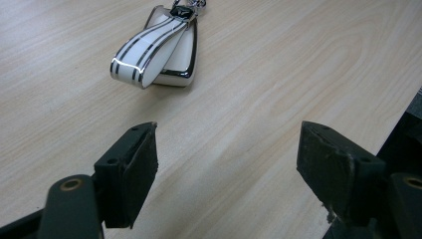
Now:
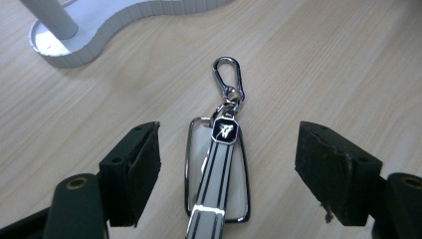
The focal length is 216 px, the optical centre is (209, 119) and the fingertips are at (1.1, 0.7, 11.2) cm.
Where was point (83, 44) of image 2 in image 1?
out of view
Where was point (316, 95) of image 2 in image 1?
[269, 16]
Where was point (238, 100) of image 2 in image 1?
[198, 3]
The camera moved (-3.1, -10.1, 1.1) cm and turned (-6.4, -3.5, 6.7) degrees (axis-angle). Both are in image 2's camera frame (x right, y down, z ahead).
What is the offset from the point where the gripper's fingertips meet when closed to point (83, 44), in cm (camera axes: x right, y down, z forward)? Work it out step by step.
Same point in image 1: out of view, so can't triangulate
Depth by eye ≈ 17.4 cm
Right of the camera ≈ -10.3 cm
Down from the camera ≈ -6.1 cm
From the fingertips = (right, down, depth) - fingertips = (-10.3, -6.1, 17.4) - (1.1, 0.7, 11.2) = (-11.4, -6.8, 6.2) cm
Between the fingers? no
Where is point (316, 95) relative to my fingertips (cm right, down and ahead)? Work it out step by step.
Same point in image 1: (269, 16)
Lens distortion: small
With the camera's turn undone = (269, 16) rotated by (6.4, 3.5, -6.7) degrees = (273, -25)
Disparity in y = -25 - 95 = -120 px
Pixels from centre = -25 - 119 = -144 px
Depth = (focal length · move down - pixels from centre · move ahead) / disparity = (216 · (-10.1) - (-144) · 1.1) / (-120) = (-2181.6 - (-158.4)) / (-120) = -2023.2 / (-120) = 16.9 cm
Right of the camera = (x - centre x) · depth / focal length = (316 - 209) · 16.9 / 216 = 8.4 cm
Down from the camera = (y - centre y) · depth / focal length = (95 - 119) · 16.9 / 216 = -1.9 cm
From the fingertips = (right, down, depth) - fingertips = (8.4, -1.9, 16.9) - (1.1, 0.7, 11.2) = (7.3, -2.6, 5.7) cm
Between the fingers? no
